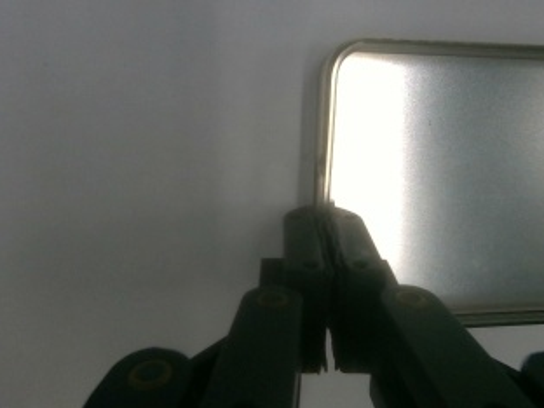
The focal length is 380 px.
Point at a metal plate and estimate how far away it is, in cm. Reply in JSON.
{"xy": [489, 138], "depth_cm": 9.7}
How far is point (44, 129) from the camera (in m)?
0.10
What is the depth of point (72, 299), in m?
0.11
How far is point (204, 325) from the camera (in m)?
0.12
